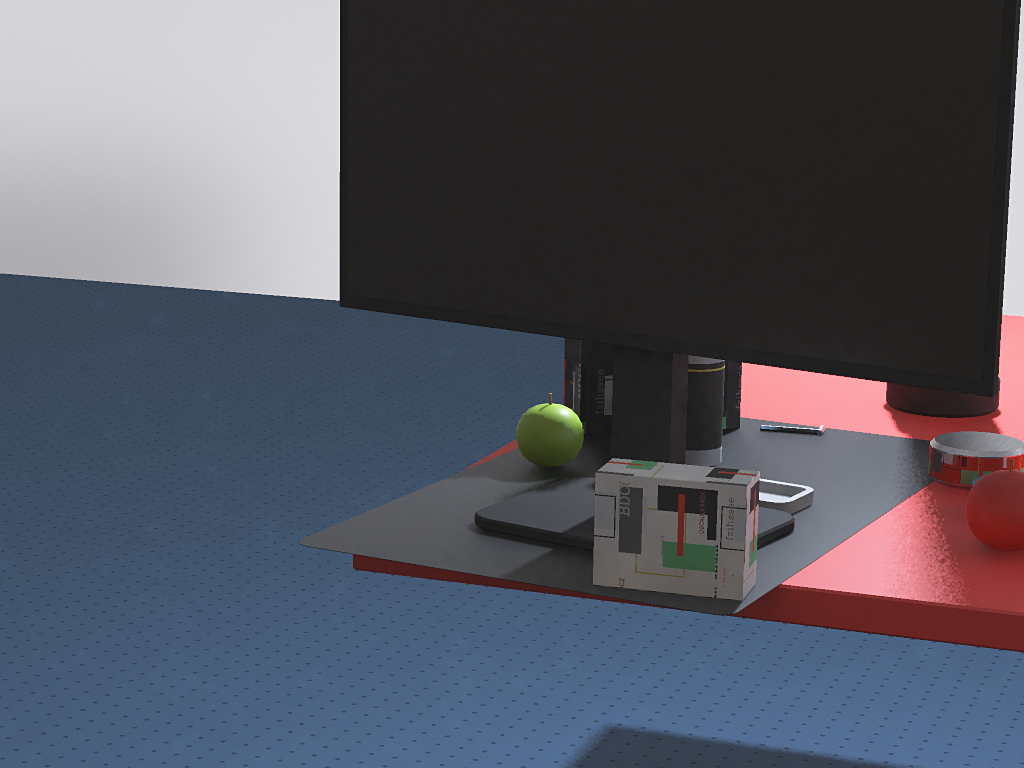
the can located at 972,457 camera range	6.5 ft
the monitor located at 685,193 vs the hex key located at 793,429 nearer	the monitor
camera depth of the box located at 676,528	5.4 ft
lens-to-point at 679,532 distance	5.4 ft
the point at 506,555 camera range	5.8 ft
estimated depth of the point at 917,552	5.9 ft
